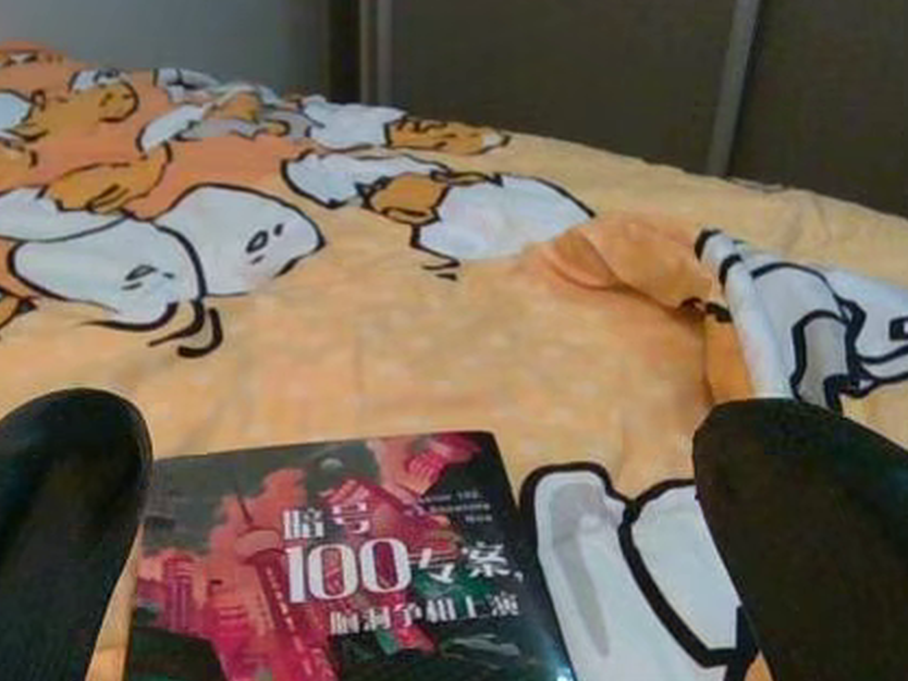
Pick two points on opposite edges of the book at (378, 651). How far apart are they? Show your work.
True size ≈ 13.7 cm
Endpoints: (129, 651), (560, 651)
Size in pixels = 560 - 129 = 431 px
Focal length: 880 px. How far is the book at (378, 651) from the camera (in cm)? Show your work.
Depth = focal length × true size / size in pixels = 880 × 13.7 / 431 = 28.0 cm
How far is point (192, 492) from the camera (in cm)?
33.5
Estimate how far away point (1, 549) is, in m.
0.07
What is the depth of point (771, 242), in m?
0.58
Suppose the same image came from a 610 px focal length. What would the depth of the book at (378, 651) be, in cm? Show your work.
Depth = focal length × true size / size in pixels = 610 × 13.7 / 431 = 19.4 cm
